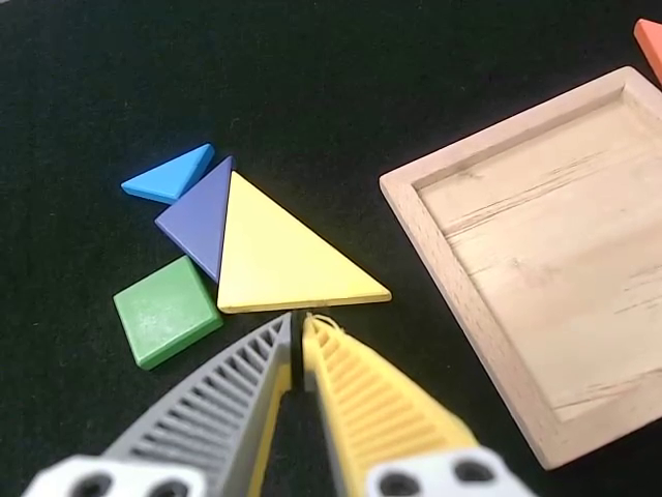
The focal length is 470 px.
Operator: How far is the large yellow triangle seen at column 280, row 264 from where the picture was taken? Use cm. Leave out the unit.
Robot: 18.1
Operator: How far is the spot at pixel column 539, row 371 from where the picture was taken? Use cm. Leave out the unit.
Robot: 15.1
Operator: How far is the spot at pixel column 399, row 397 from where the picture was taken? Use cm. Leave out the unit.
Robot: 9.8
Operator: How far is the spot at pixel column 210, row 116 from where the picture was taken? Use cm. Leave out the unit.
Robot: 23.8
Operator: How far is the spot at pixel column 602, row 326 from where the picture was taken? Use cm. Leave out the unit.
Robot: 15.3
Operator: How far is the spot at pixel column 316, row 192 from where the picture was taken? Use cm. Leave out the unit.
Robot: 20.2
